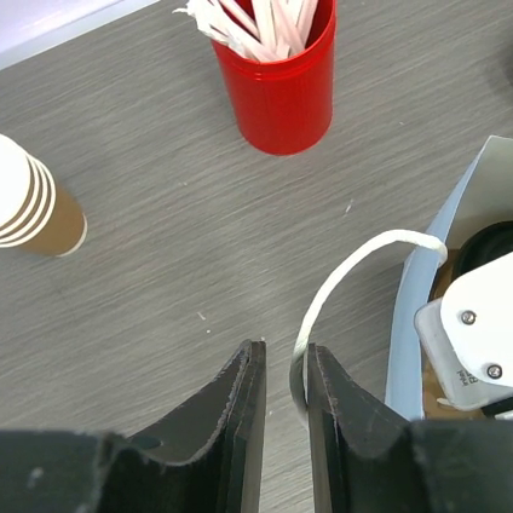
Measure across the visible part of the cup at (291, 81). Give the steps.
Physical size ≈ 9.6 cm
Endpoints: (231, 100), (333, 68)
Size in the image = √((333 - 231)² + (100 - 68)²) = 107 px
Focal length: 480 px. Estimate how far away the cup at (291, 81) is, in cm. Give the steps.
Depth = focal length × physical size / size in the image = 480 × 9.6 / 107 = 43.1 cm
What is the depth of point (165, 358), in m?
0.48
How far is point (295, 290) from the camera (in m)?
0.48
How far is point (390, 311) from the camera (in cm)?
47.5
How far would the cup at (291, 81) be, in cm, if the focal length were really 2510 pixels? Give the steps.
Depth = focal length × physical size / size in the image = 2510 × 9.6 / 107 = 225.2 cm
